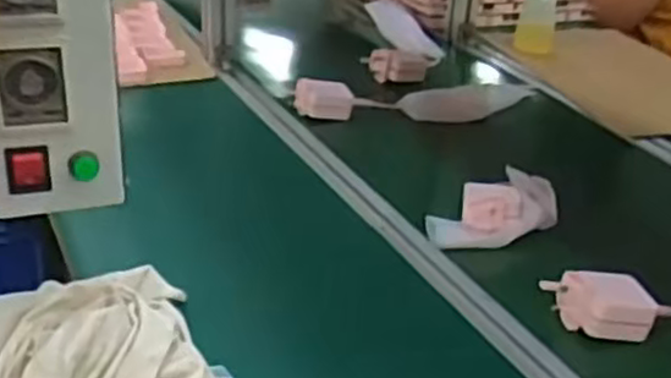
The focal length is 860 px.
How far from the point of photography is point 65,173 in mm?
550

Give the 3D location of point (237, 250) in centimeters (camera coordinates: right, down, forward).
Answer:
(-10.6, 6.7, 93.6)

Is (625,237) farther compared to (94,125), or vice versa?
(625,237)

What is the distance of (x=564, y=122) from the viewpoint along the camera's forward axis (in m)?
1.832

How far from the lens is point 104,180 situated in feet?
1.837

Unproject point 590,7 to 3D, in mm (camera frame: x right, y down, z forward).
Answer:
(505, -357, 1693)

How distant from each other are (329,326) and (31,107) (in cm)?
37.6

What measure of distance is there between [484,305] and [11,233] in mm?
758

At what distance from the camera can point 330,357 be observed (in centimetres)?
78.2

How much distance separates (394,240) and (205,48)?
57.8 centimetres

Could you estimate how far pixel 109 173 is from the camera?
1.833 feet

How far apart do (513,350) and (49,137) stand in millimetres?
415

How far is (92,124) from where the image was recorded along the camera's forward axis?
544mm

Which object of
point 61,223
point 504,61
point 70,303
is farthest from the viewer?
point 504,61

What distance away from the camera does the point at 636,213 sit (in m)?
1.686

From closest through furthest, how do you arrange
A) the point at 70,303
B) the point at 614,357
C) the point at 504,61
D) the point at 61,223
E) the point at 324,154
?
the point at 70,303, the point at 614,357, the point at 61,223, the point at 324,154, the point at 504,61

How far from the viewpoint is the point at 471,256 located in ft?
2.999

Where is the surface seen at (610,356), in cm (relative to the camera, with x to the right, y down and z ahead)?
(24.4, 14.9, 75.2)

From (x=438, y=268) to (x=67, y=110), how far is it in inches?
15.80

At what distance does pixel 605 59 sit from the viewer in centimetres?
159.4

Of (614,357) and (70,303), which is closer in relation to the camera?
(70,303)

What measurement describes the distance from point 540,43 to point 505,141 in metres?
0.511

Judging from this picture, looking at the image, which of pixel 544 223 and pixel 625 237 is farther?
pixel 625 237
